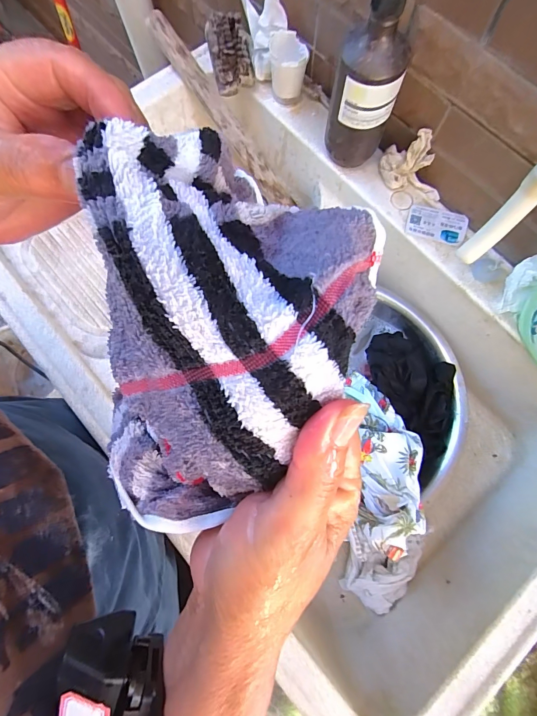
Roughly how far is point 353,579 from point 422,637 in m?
0.116

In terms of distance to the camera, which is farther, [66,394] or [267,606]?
[66,394]

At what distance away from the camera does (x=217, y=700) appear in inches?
5.53

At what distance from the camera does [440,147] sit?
0.482 metres

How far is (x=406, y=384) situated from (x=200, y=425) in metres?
0.511

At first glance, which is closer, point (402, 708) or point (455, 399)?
point (402, 708)

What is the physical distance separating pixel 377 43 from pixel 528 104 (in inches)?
6.95

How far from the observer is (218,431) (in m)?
0.120

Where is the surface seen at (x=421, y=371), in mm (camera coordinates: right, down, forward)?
(252, 23, 565)

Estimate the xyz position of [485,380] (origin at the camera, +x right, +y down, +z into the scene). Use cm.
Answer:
(38.2, 4.0, 60.6)

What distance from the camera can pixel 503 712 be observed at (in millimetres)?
1004

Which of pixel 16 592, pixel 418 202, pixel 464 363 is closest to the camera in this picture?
pixel 16 592

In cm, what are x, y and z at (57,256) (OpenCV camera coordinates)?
(-33.6, -16.2, 54.6)

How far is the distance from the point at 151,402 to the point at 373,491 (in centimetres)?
42.3

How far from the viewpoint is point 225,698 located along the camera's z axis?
5.53 inches

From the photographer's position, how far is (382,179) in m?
0.540

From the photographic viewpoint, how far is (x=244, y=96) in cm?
57.4

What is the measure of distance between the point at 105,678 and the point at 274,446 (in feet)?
0.434

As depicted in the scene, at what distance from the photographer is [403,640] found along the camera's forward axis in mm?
478

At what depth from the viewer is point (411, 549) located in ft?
1.848

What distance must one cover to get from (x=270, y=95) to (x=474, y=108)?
320 millimetres

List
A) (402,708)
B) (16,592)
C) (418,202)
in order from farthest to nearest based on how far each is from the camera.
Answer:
(418,202) → (402,708) → (16,592)

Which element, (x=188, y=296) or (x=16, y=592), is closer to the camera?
(x=188, y=296)
